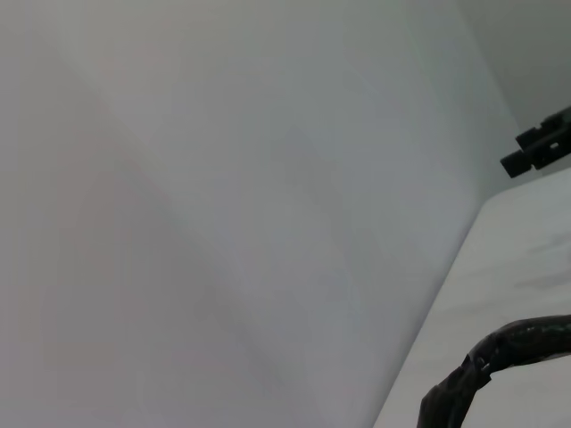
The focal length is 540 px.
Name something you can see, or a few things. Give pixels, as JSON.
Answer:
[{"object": "handle", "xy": [500, 352]}]

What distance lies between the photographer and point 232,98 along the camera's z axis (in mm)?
456

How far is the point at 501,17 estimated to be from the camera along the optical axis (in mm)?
818

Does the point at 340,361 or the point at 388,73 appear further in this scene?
the point at 388,73

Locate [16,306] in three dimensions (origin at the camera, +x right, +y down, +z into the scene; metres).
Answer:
(-0.137, 0.047, 0.286)

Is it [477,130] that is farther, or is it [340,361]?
[477,130]

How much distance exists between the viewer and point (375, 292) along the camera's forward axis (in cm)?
53.7

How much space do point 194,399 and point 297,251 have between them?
16.3cm

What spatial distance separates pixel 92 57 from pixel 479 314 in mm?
413

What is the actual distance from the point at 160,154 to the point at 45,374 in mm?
164

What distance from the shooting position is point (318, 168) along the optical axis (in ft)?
1.706

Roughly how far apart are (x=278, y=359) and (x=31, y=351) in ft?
0.617

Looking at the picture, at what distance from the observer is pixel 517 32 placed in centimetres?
81.8

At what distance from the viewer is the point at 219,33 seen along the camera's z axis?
0.462 m

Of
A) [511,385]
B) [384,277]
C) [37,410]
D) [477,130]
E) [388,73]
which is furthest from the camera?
[477,130]

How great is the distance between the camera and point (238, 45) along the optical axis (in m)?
0.477

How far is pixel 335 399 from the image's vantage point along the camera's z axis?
452 mm

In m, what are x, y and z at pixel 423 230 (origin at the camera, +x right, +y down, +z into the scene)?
(0.169, 0.017, 0.640)
